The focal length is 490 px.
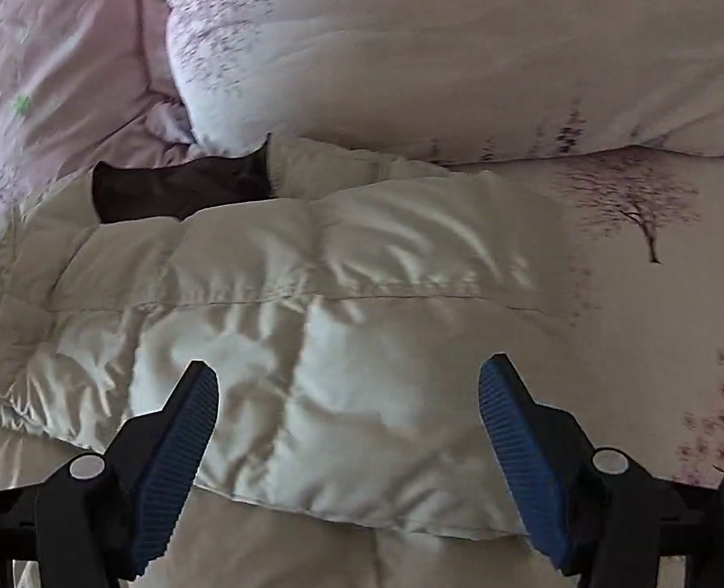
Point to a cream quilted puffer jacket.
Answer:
(270, 328)

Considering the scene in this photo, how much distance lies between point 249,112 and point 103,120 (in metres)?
0.160

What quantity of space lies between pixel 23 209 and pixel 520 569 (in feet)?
1.471

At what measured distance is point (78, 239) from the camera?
1.097 feet

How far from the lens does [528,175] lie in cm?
36.3

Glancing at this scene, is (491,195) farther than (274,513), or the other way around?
(491,195)

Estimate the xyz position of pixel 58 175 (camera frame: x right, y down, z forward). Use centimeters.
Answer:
(-29.1, -10.8, 40.2)

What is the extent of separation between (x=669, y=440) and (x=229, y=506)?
0.226 m

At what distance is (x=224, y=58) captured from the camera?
0.338m

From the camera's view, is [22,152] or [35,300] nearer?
[35,300]

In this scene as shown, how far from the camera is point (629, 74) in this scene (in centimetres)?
27.4

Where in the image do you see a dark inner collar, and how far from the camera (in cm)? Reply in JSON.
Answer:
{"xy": [183, 189], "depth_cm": 36.7}

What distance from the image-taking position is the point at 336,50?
30.6 centimetres

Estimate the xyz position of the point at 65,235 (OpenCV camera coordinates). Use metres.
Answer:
(-0.231, -0.041, 0.337)

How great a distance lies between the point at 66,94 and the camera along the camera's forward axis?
1.208 feet

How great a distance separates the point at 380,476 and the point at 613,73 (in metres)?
0.282

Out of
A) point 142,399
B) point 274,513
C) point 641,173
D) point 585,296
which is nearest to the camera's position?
point 274,513

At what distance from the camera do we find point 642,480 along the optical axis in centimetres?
7.0

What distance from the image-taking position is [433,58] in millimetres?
293
